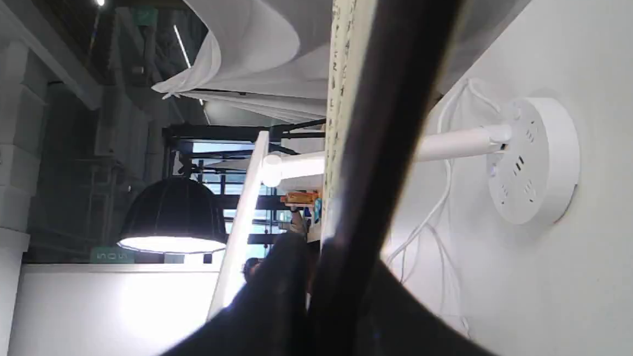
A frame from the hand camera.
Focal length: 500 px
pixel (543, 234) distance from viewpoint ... 0.565 m
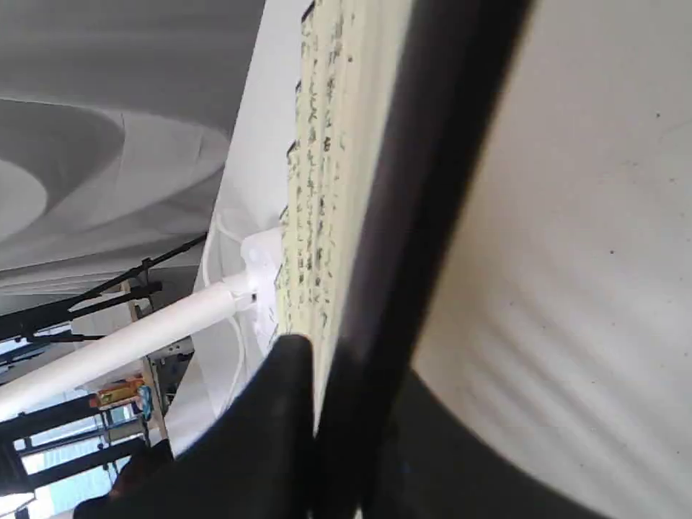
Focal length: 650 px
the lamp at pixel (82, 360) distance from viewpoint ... 0.535 m
